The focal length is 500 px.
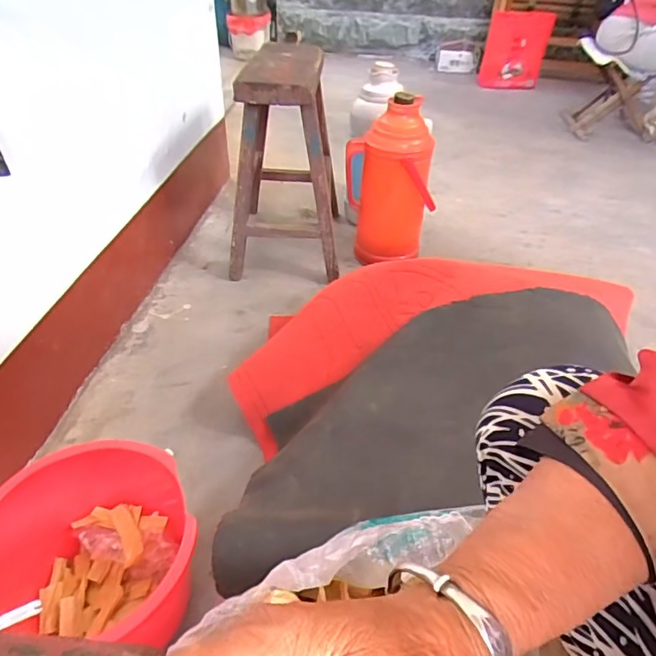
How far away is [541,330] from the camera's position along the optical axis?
708 millimetres

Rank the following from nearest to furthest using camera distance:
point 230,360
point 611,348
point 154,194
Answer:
point 611,348
point 230,360
point 154,194

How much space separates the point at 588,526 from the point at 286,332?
64.4 cm

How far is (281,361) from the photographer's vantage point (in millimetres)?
826

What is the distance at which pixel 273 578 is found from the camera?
38.2 centimetres

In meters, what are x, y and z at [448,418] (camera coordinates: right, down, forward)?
(0.146, 0.110, 0.612)

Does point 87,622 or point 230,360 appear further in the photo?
point 230,360

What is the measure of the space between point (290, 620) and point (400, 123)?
1035 millimetres

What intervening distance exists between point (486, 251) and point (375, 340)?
0.627m

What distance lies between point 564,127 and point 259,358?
1.998 metres

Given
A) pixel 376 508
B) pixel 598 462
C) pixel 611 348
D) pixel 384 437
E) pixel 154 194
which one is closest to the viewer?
pixel 598 462

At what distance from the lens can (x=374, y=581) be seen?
444 mm

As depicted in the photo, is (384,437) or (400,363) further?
(400,363)

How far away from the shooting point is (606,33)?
202.2 centimetres

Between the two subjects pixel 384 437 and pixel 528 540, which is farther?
pixel 384 437

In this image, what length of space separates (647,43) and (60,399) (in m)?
2.369

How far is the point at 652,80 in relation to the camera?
6.956ft

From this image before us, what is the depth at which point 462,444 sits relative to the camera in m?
0.578

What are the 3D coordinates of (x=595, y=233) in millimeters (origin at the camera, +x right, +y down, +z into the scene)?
(782, -277, 1466)

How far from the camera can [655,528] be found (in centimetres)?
22.0

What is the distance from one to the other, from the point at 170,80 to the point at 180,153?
187 mm

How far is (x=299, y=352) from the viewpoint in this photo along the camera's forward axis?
0.828 m

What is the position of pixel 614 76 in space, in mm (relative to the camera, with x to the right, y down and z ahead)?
(1212, -1064, 2119)
